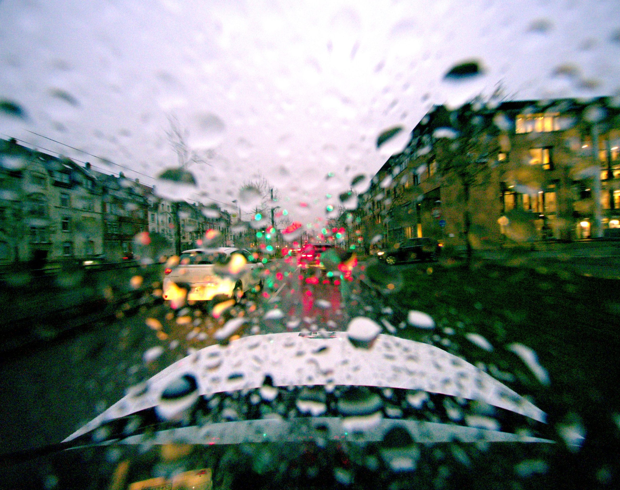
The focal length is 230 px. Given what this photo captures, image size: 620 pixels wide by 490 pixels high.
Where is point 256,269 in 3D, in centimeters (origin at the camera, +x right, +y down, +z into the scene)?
(-192, 83, 763)

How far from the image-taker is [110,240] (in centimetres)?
4175

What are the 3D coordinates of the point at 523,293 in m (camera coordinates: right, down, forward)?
(4.82, 1.14, 5.34)

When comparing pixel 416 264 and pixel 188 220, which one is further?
pixel 188 220

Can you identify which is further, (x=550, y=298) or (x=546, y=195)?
(x=546, y=195)

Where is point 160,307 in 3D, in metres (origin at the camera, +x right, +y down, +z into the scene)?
(-3.16, 1.29, 4.77)

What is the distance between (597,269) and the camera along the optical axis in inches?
294

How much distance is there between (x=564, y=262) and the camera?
9437mm

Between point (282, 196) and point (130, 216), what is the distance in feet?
135

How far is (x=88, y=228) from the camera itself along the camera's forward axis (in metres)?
38.1

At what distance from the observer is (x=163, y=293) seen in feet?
15.8

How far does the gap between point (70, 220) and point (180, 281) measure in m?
46.3

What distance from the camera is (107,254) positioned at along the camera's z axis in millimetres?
41090

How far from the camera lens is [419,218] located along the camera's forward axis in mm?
11369

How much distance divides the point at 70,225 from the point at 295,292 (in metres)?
44.9

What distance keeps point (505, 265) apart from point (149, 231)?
61736 mm

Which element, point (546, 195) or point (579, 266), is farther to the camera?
point (546, 195)

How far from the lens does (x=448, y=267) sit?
9.53 metres

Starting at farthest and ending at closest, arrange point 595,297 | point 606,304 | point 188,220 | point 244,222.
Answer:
point 188,220 > point 244,222 > point 595,297 > point 606,304

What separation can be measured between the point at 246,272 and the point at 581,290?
26.1 ft

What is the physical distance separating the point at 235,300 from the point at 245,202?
19.2 meters

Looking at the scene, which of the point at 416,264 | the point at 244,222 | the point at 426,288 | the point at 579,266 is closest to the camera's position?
the point at 426,288

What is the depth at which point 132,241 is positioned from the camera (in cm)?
4698
